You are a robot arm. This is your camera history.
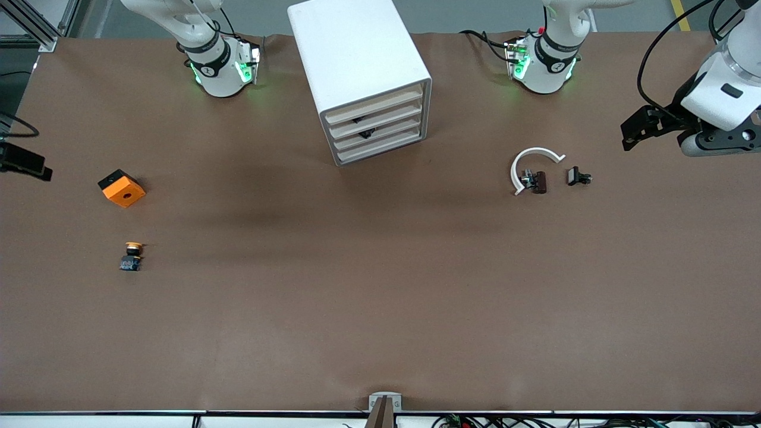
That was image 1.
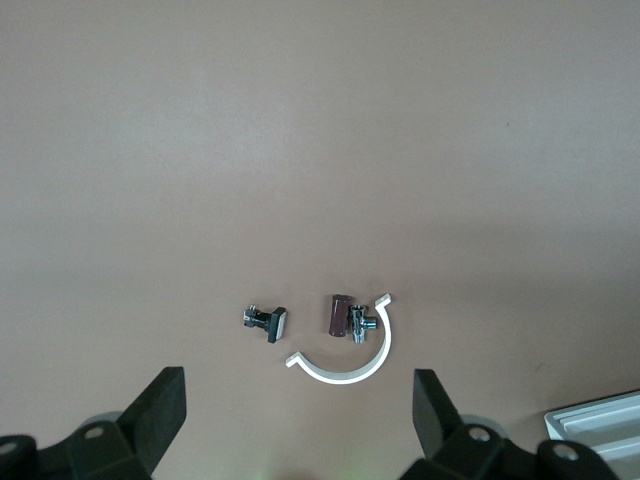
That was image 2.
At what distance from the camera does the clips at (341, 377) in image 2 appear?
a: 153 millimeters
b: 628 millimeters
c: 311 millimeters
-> b: 628 millimeters
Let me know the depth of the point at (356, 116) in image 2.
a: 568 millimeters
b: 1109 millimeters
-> a: 568 millimeters
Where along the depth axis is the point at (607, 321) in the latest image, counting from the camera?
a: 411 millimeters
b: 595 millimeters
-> b: 595 millimeters
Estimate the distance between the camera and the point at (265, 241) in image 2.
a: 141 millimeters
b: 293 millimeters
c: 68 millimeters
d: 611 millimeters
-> d: 611 millimeters
